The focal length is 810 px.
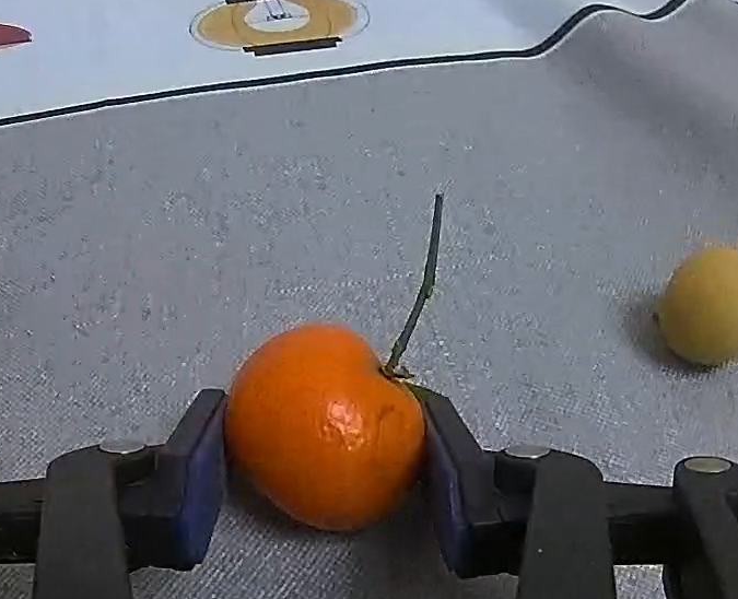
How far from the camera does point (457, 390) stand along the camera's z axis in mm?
178

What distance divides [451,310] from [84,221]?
10.2cm

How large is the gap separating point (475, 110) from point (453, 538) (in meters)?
0.176

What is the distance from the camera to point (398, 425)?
12.7cm

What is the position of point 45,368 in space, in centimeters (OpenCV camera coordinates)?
(-7.5, 1.7, 18.0)

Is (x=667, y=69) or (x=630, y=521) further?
(x=667, y=69)

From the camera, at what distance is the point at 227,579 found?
0.480 ft

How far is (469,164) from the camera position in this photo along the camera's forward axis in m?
0.232

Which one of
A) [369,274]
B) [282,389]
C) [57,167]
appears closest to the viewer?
[282,389]

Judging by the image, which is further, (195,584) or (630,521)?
(195,584)

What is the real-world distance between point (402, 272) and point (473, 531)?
0.110 metres

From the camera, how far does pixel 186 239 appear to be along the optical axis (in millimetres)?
211

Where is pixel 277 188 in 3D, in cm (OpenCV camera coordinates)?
(-2.5, -3.1, 22.5)

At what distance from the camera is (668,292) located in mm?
184

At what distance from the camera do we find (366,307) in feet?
0.639

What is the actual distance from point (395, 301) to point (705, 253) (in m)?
0.075

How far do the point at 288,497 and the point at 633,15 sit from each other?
0.227 metres

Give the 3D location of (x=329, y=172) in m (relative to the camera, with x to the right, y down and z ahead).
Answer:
(-0.011, -0.036, 0.230)

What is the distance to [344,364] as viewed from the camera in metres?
0.133

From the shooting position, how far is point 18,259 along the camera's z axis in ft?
0.670

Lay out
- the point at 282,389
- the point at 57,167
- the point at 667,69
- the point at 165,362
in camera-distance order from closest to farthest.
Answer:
the point at 282,389
the point at 165,362
the point at 57,167
the point at 667,69

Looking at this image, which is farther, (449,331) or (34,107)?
(34,107)

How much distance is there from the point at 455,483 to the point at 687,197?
5.72 inches
